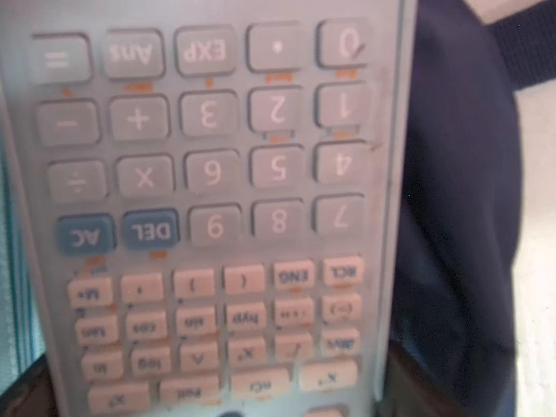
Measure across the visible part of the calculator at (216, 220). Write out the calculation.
True span ≈ 7.4 cm
Edges: (21, 229), (397, 213)
Span in pixels = √((397 − 21)² + (229 − 213)²) = 376 px
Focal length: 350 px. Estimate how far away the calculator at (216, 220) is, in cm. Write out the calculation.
Depth = focal length × true span ÷ span in pixels = 350 × 7.4 ÷ 376 = 6.9 cm
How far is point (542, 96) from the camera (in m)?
0.12
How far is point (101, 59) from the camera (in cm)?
6.1
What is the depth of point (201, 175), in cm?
6.7
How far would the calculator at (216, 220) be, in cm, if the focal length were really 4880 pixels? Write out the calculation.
Depth = focal length × true span ÷ span in pixels = 4880 × 7.4 ÷ 376 = 96.0 cm
